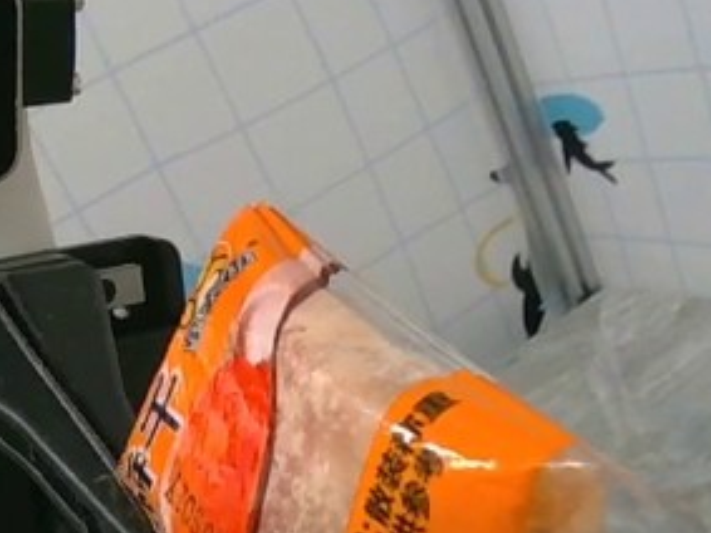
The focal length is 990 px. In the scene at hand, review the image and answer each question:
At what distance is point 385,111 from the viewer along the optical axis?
2.972 ft

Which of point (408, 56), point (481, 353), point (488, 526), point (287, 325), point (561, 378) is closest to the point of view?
point (488, 526)

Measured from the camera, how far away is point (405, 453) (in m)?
0.092

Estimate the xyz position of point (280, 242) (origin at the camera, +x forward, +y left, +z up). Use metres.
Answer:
(0.127, 0.010, 0.003)

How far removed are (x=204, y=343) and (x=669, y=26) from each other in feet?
2.427

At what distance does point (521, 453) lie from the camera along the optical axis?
0.088 m

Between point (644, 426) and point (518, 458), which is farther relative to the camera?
point (644, 426)

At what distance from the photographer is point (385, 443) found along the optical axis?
93 millimetres

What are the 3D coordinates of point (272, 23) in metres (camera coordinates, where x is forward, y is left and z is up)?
(0.843, 0.071, 0.202)

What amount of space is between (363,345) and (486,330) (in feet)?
2.933

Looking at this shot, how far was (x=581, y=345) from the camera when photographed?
2.884 feet

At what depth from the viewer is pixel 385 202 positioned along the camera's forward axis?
91.5 cm

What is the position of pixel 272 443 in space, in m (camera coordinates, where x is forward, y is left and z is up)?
(0.107, 0.009, -0.019)

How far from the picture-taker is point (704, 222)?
2.839 ft

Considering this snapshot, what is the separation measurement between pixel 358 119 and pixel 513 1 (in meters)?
0.168

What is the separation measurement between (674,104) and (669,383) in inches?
8.70

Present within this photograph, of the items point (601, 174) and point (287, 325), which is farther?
point (601, 174)

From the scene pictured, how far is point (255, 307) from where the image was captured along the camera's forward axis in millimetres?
119

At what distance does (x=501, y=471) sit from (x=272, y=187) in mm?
778

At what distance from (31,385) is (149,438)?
0.037 m

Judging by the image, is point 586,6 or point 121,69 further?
point 586,6

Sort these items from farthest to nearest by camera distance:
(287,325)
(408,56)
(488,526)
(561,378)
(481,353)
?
(481,353)
(408,56)
(561,378)
(287,325)
(488,526)

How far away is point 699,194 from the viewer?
85.5cm
